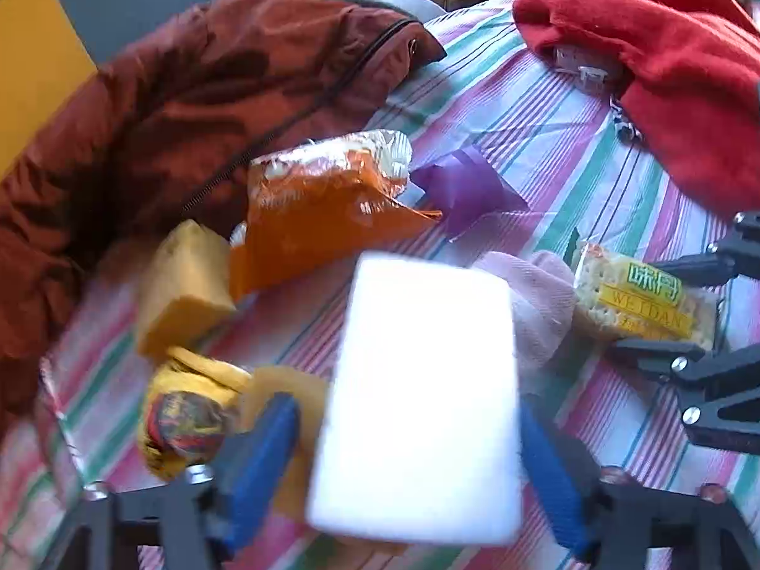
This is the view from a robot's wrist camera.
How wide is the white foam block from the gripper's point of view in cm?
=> 5.7 cm
